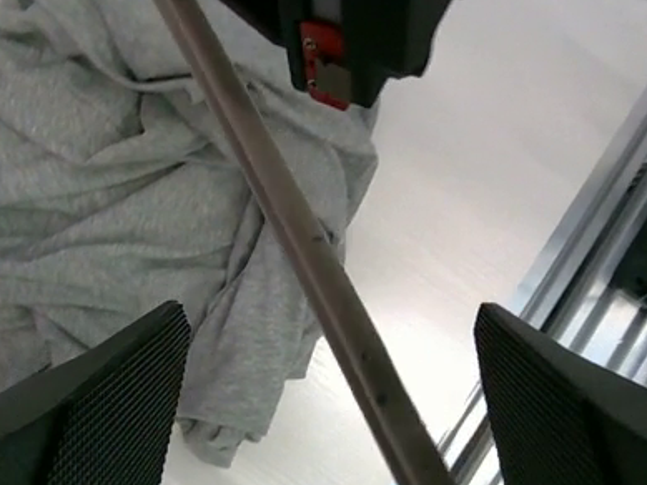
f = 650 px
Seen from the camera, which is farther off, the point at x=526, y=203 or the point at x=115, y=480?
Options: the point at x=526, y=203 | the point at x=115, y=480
the point at x=526, y=203
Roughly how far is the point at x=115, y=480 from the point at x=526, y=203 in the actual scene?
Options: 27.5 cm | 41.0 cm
41.0 cm
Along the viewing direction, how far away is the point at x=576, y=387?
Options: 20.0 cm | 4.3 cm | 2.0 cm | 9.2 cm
9.2 cm
